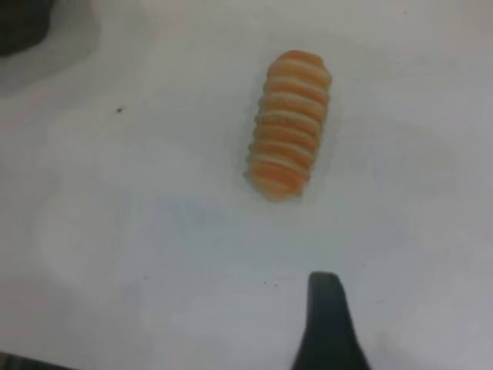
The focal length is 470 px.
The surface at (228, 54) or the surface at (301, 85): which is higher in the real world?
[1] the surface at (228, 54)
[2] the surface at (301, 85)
2
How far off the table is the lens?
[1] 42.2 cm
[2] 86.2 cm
1
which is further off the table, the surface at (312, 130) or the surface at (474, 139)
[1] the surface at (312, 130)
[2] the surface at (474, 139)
1
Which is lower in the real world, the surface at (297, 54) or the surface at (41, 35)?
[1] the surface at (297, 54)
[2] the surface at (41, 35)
2
